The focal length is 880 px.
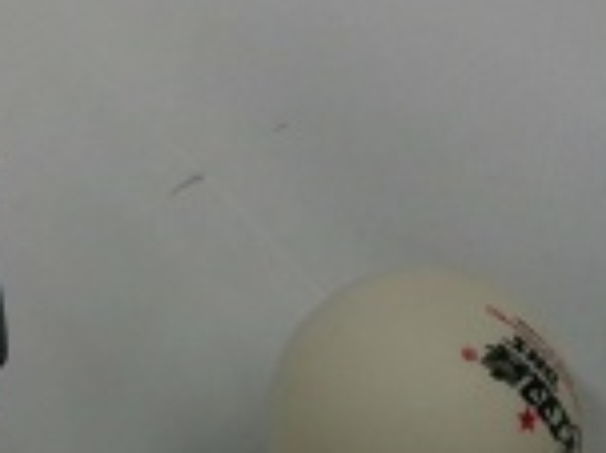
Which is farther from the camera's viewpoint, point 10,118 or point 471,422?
point 10,118

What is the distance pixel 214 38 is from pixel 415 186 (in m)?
0.048

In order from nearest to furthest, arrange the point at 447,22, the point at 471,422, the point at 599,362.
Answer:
the point at 471,422
the point at 599,362
the point at 447,22

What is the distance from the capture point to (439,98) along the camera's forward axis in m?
0.159

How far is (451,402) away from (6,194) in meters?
0.089

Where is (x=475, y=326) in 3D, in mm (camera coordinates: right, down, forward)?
(20, 11, 101)

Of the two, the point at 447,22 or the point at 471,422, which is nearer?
the point at 471,422

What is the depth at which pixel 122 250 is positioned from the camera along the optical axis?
14.7cm

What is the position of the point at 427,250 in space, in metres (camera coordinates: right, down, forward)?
(0.021, 0.004, 0.147)

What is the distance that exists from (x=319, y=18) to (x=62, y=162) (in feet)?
0.180

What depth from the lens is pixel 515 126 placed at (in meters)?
0.156

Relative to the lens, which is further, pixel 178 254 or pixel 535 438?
pixel 178 254

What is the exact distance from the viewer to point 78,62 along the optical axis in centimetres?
16.1

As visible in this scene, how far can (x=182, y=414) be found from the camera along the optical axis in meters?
0.136

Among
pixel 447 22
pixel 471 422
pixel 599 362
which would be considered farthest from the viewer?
pixel 447 22

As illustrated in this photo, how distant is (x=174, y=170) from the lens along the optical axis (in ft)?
0.501

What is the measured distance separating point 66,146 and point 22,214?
0.046 ft

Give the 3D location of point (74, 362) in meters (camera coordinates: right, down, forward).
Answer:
(-0.035, 0.021, 0.139)

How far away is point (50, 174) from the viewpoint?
0.152 m

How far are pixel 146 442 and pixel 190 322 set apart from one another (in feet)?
0.063

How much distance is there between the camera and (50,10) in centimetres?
16.6

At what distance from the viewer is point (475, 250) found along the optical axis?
147 millimetres
